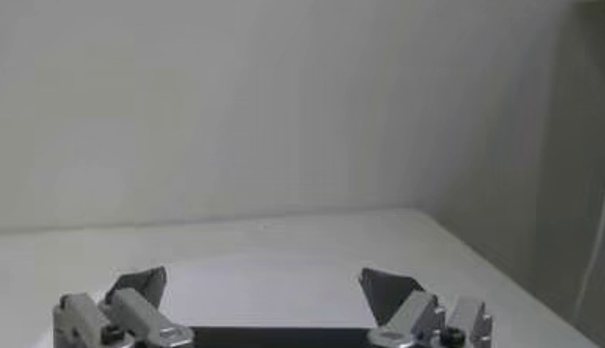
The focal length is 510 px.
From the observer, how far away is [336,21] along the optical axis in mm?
676

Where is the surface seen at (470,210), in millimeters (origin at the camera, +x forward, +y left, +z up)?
(784, -242, -53)

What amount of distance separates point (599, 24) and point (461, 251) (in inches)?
15.84

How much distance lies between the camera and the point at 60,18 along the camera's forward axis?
1.987 feet

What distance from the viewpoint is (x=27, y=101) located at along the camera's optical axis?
622mm

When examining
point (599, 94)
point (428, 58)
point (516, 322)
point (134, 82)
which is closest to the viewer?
point (516, 322)

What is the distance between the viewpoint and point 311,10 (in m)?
0.666

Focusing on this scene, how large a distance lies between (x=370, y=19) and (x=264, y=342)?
1.949 ft

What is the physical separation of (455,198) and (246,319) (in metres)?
0.427

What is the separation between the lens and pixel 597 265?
0.852 meters

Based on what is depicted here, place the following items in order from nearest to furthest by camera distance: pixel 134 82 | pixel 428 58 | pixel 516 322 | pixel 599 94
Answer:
1. pixel 516 322
2. pixel 134 82
3. pixel 428 58
4. pixel 599 94

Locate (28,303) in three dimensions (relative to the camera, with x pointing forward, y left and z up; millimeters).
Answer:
(477, 268, -127)

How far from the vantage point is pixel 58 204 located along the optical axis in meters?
0.659

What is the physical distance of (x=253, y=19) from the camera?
2.143ft

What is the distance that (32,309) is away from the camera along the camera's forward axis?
46.7 centimetres

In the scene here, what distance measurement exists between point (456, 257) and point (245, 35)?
369 millimetres

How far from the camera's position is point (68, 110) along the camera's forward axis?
2.081ft

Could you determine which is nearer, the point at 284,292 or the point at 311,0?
the point at 284,292

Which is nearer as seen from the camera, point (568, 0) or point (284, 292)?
point (284, 292)

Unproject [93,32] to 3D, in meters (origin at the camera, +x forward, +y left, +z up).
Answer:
(0.617, 0.265, 0.180)

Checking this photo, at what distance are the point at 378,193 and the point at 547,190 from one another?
0.258 meters

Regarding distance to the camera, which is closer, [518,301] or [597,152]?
[518,301]

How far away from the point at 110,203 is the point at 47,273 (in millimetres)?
149
